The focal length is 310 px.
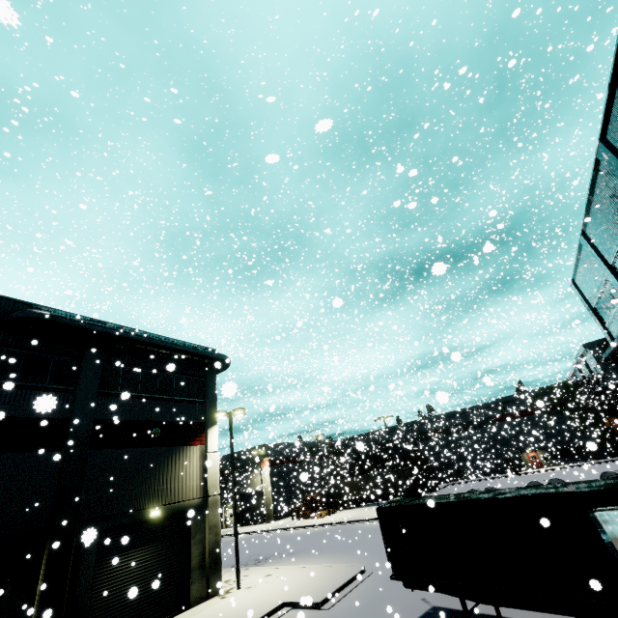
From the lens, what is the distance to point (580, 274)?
22953mm

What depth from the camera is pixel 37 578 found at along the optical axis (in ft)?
40.3

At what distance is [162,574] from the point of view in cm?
1606

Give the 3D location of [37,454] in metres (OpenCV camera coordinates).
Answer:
(-12.11, 6.47, 13.77)

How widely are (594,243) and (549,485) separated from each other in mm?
15872

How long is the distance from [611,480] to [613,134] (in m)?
12.7

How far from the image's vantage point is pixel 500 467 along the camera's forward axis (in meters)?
50.0

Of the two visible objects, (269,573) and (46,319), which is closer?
(46,319)

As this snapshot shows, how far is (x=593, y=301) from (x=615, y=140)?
609 inches

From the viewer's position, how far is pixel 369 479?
46.4 metres

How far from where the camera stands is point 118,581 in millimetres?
14508

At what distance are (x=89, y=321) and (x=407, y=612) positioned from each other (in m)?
20.5

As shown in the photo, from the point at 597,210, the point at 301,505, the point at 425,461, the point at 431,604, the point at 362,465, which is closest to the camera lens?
the point at 431,604

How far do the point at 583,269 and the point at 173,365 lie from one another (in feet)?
90.3

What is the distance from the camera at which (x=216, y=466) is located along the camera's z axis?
20469 millimetres

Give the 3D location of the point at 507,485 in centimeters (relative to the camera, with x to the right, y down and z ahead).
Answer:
(2523, 2240, 3928)

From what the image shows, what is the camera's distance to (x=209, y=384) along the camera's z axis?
74.4ft

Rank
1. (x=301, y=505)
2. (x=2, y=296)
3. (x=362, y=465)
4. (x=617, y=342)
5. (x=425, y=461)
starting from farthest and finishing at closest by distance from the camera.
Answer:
(x=362, y=465)
(x=425, y=461)
(x=301, y=505)
(x=617, y=342)
(x=2, y=296)

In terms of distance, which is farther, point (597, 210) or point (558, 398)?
point (558, 398)

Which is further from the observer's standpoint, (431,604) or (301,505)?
(301,505)

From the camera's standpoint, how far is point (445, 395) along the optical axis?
330cm

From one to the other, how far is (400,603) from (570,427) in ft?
163

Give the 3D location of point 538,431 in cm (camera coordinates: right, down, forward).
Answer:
(3618, 1927, 4875)
